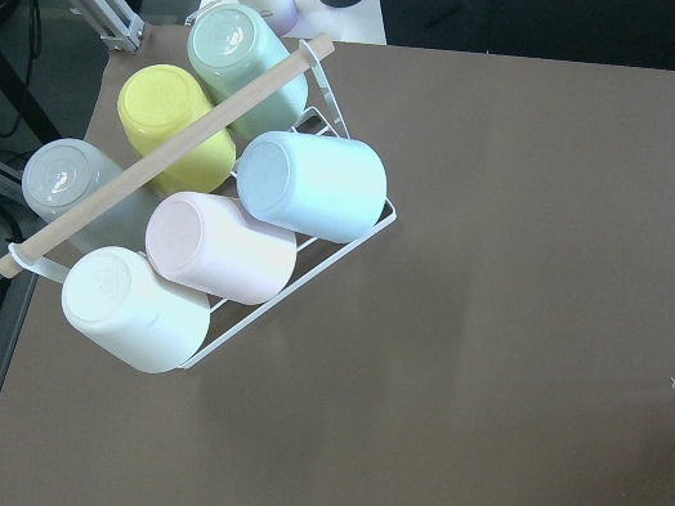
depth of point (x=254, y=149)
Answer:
15.0 inches
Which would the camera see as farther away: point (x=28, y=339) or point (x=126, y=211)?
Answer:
point (x=28, y=339)
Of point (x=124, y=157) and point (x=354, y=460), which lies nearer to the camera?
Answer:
point (x=354, y=460)
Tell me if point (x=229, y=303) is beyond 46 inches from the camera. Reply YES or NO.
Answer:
NO
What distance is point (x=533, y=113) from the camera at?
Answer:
20.4 inches
